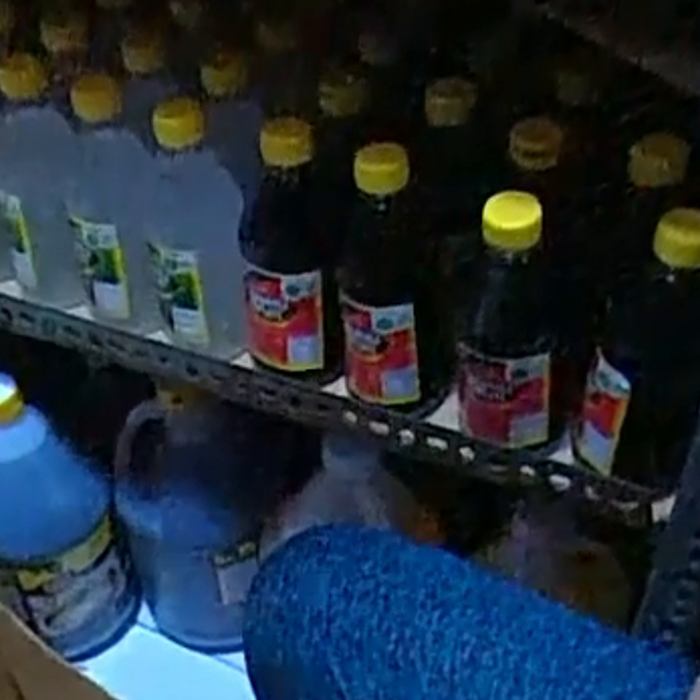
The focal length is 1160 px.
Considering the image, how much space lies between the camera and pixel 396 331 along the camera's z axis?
0.661 metres

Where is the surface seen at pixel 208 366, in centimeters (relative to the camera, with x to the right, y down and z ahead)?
(-9.0, 1.0, 73.8)

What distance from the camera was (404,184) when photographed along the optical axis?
24.67 inches

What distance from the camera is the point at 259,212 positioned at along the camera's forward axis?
2.144 feet

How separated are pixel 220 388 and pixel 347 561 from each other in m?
0.194

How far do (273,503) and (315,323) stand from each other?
240 mm

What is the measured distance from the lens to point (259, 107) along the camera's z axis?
2.245ft

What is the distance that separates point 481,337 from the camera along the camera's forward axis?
0.613 meters

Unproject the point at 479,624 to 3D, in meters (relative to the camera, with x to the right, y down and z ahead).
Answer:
(0.061, 0.131, 0.556)

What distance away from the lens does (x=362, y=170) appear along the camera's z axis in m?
0.618

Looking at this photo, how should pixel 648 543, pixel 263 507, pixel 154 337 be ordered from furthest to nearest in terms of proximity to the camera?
pixel 263 507
pixel 154 337
pixel 648 543

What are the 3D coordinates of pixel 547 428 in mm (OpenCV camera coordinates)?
(111, 45, 669)

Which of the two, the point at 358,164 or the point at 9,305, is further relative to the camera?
the point at 9,305

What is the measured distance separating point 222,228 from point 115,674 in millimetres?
576

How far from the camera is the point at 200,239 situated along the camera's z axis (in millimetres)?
683

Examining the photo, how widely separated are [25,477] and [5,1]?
36.0 cm

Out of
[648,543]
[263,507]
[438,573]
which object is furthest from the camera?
[263,507]

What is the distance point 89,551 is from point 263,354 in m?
0.333

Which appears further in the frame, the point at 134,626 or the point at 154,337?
the point at 134,626

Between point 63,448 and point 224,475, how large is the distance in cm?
14.6

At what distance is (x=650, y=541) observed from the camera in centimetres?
67.4

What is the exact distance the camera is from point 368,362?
0.689 metres

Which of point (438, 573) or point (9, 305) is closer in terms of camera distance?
point (438, 573)
